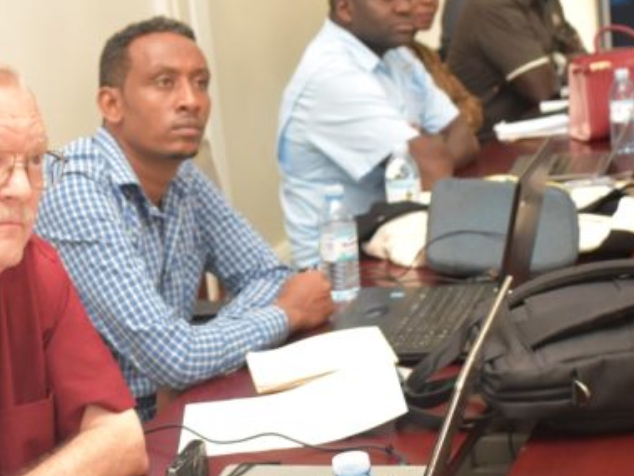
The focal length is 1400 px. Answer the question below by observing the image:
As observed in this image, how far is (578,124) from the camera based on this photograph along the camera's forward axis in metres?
4.38

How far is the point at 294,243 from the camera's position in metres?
4.33

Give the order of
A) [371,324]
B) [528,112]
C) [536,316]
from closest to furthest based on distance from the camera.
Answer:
[536,316], [371,324], [528,112]

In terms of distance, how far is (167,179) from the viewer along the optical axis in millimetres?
3000

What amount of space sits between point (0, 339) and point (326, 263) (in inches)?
42.8

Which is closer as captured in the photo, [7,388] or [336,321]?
[7,388]

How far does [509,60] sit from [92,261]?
3235mm

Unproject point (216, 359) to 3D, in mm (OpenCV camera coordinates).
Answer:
(-176, 213, 2444)

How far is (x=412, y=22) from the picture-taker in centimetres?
455

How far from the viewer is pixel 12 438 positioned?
80.0 inches

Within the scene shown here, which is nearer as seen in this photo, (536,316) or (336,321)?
(536,316)

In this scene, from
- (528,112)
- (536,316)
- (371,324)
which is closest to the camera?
(536,316)

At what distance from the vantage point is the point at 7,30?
12.1ft

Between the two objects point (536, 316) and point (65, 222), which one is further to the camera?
point (65, 222)

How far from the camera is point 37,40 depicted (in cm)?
383

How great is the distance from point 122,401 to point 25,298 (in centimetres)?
22

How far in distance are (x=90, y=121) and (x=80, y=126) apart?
0.20 ft

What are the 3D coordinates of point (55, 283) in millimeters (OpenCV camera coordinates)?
(-407, 69, 2161)

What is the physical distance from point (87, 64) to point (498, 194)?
64.4 inches

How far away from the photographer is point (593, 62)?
4278 mm

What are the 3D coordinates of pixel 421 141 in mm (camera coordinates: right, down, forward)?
(289, -272, 4084)

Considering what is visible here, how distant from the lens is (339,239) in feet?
9.64

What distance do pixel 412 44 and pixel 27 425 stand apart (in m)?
3.42
